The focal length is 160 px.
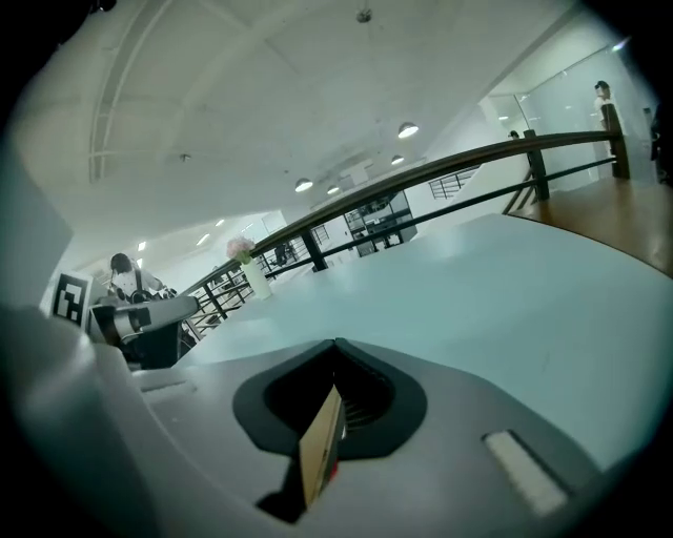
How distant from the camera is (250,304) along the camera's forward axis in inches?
28.40

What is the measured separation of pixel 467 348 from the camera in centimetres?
14.7

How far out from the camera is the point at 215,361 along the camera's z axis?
33.4 cm

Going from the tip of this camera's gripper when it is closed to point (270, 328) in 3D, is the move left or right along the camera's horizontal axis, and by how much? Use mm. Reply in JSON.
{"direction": "left", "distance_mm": 179}

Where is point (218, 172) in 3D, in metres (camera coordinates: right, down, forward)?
(-2.790, -2.137, 2.928)

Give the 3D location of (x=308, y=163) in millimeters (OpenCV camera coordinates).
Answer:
(-985, -3489, 4964)

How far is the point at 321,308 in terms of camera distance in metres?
0.411

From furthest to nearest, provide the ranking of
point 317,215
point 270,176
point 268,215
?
point 268,215
point 270,176
point 317,215

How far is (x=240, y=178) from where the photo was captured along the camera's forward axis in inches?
138.77

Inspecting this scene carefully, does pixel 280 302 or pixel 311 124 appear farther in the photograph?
pixel 311 124

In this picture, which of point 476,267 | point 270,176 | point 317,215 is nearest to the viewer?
point 476,267

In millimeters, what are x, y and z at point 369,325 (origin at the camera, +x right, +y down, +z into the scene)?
(59, 112, 275)

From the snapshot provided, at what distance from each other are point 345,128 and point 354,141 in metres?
0.813

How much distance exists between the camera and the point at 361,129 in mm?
4102

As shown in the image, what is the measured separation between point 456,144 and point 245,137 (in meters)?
5.363

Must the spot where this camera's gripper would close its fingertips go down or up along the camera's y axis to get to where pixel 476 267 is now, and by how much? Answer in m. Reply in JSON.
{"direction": "up", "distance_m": 0.045}

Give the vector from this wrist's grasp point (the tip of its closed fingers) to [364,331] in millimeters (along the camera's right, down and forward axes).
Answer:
(55, 66, 159)

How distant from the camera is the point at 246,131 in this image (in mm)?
2522

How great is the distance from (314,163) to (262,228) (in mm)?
3311

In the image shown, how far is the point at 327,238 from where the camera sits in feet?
26.299

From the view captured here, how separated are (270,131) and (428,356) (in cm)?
449.3

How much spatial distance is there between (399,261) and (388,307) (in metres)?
0.224

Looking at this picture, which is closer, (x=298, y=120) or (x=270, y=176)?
(x=298, y=120)

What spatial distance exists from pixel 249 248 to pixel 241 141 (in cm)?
378.0

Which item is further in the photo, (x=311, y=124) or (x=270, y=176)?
(x=270, y=176)

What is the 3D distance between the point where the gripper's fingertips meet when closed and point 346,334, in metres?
0.188

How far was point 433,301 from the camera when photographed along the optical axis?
25.4 cm
